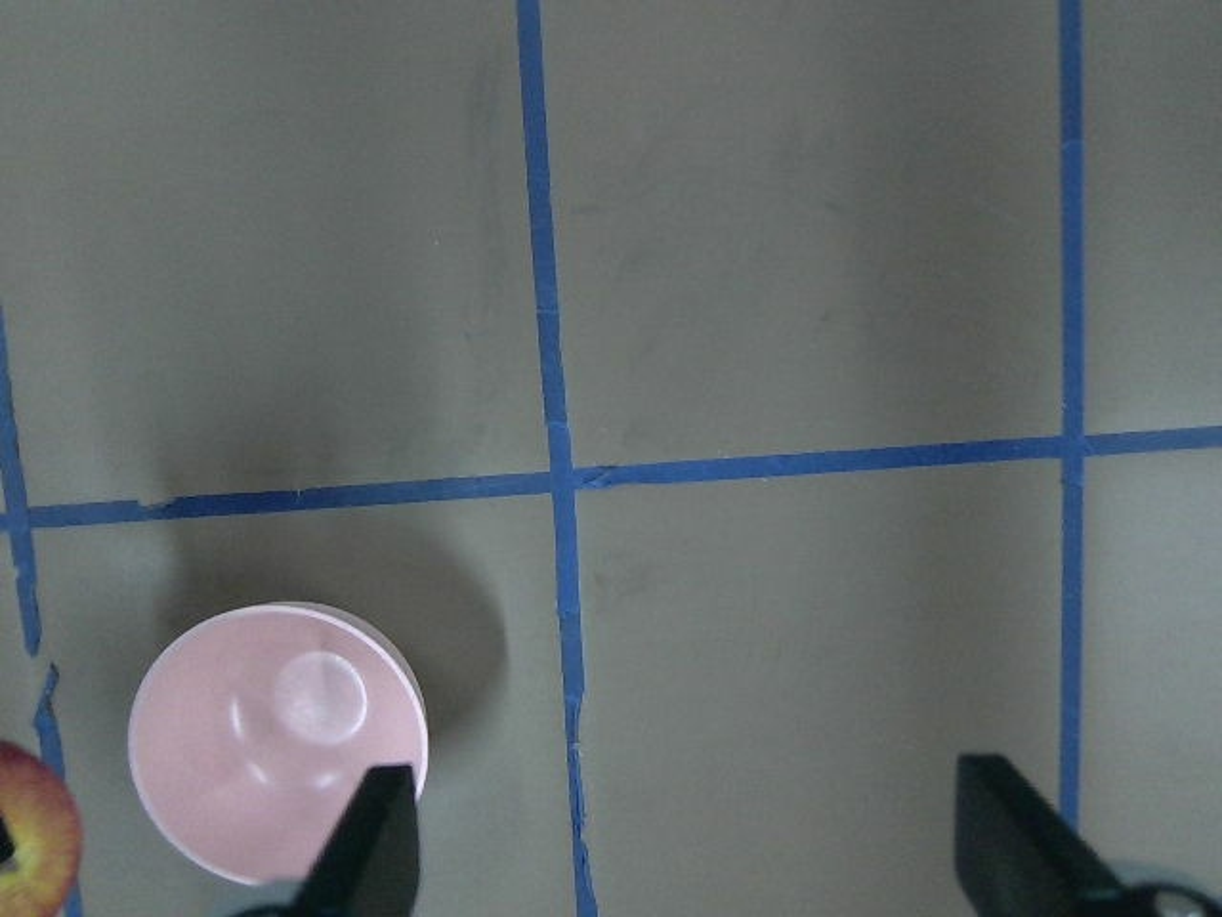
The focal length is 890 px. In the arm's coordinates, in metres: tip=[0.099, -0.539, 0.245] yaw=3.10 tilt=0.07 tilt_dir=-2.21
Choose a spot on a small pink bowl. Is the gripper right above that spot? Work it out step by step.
Small pink bowl: at (264, 711)
Going straight down, the gripper lands at: (625, 563)
Error right in the image ≈ -0.168 m
Error up in the image ≈ -0.066 m
Image right, in the arm's axes = (cos(yaw), sin(yaw)) = (cos(3.10), sin(3.10)) = (-0.999, 0.042)
Image up, in the arm's axes = (-sin(yaw), cos(yaw)) = (-0.042, -0.999)
Move = error right × image right + error up × image up = -0.168 × (-0.999, 0.042) + (-0.066) × (-0.042, -0.999) = (0.171, 0.059) m
Target = tip + move = (0.099, -0.539) + (0.171, 0.059) = (0.270, -0.480) m
Length of the move = √(0.171² + 0.059²) = 0.181 m
Lined up (within 0.02 m)? 0.181 ≥ 0.02, so no
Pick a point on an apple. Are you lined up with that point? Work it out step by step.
Apple: at (41, 820)
Going straight down, the gripper lands at: (625, 563)
Error right in the image ≈ -0.218 m
Error up in the image ≈ -0.075 m
Image right, in the arm's axes = (cos(yaw), sin(yaw)) = (cos(3.10), sin(3.10)) = (-0.999, 0.042)
Image up, in the arm's axes = (-sin(yaw), cos(yaw)) = (-0.042, -0.999)
Move = error right × image right + error up × image up = -0.218 × (-0.999, 0.042) + (-0.075) × (-0.042, -0.999) = (0.221, 0.066) m
Target = tip + move = (0.099, -0.539) + (0.221, 0.066) = (0.320, -0.473) m
Length of the move = √(0.221² + 0.066²) = 0.231 m
Lined up (within 0.02 m)? 0.231 ≥ 0.02, so no
